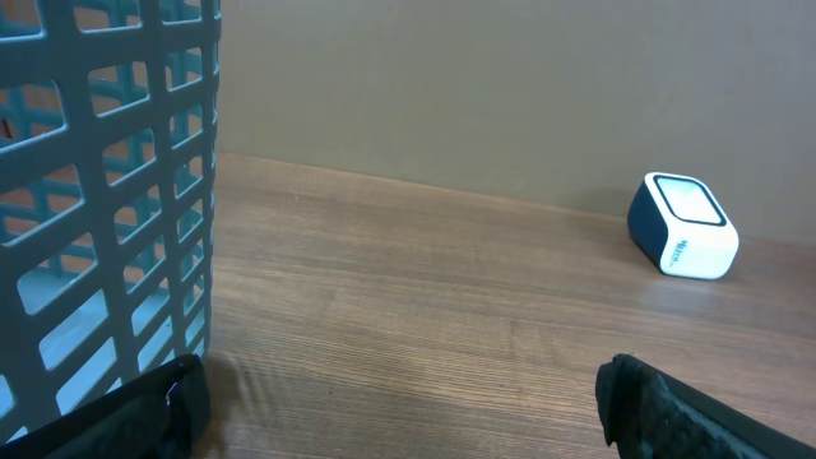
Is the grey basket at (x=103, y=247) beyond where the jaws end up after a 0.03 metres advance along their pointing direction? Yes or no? yes
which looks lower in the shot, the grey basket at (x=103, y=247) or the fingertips In the shot, the fingertips appear lower than the grey basket at (x=103, y=247).
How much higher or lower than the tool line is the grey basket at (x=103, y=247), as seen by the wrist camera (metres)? In the wrist view, the vertical jog that puts the tool tip in line with the grey basket at (x=103, y=247) is 0.008 metres up.
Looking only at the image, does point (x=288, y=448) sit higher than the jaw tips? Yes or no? No.
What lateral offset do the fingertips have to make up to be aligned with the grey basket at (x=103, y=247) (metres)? Relative to the jaws, the side-to-side position of the grey basket at (x=103, y=247) is 0.100 metres to the left.
